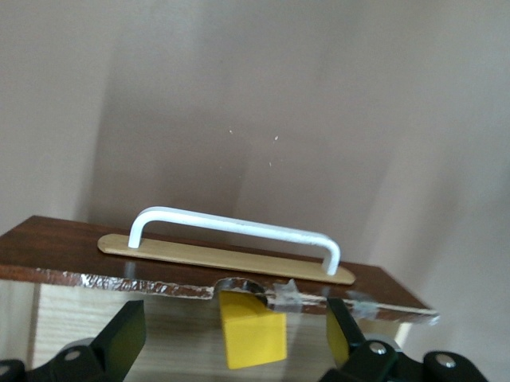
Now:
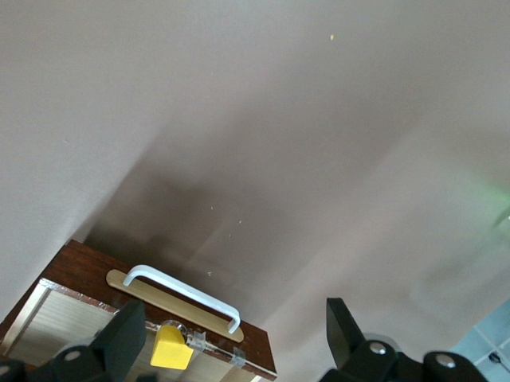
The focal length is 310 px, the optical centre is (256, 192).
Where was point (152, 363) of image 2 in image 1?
[231, 364]
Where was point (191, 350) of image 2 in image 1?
[282, 317]
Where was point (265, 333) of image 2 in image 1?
[378, 268]
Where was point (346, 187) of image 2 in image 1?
[400, 28]
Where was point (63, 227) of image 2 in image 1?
hidden
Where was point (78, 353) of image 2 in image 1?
on the gripper
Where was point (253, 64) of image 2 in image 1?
out of view
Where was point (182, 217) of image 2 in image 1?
[197, 161]
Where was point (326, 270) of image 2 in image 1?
[417, 167]
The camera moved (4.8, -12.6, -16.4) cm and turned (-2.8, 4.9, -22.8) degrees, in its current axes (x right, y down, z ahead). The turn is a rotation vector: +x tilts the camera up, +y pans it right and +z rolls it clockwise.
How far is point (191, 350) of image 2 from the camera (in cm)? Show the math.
In image 1: (282, 317)
Lens distortion: small
Corrected for the turn = (282, 317) rotated by (2.8, -4.9, 22.8) degrees = (209, 296)
Disparity in y = 296 - 350 = -54 px
Pixels from centre = 296 - 192 = 104 px
Depth = (focal length · move down - pixels from centre · move ahead) / disparity = (310 · (-12.6) - 104 · (-16.4)) / (-54) = (-3906 - (-1705.6)) / (-54) = -2200.4 / (-54) = 40.7 cm
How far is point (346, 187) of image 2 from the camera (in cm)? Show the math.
In image 1: (400, 28)
Lens distortion: small
Corrected for the turn = (400, 28) rotated by (2.8, -4.9, 22.8) degrees = (425, 79)
Disparity in y = 79 - 187 = -108 px
Pixels from centre = 79 - 192 = -113 px
Depth = (focal length · move down - pixels from centre · move ahead) / disparity = (310 · (-12.6) - (-113) · (-16.4)) / (-108) = (-3906 - 1853.2) / (-108) = -5759.2 / (-108) = 53.3 cm
